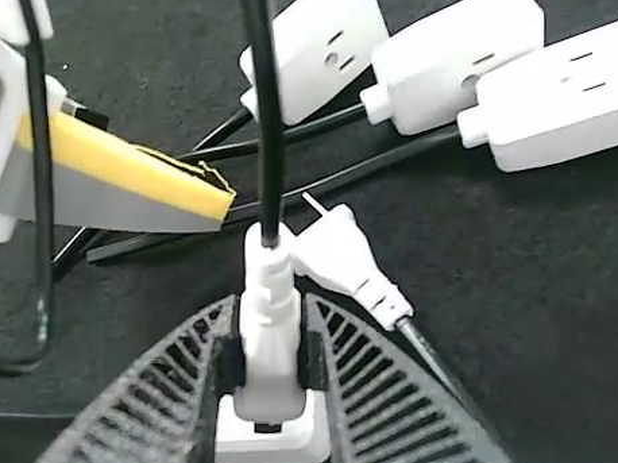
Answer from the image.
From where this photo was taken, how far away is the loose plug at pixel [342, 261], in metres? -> around 0.173 metres
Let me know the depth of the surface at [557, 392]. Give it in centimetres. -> around 14.7 centimetres
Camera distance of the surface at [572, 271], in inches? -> around 6.3 inches
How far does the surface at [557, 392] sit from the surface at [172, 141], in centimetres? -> around 16.2 centimetres
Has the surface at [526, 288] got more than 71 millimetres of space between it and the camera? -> yes
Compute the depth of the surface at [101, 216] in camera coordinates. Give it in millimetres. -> around 158 millimetres
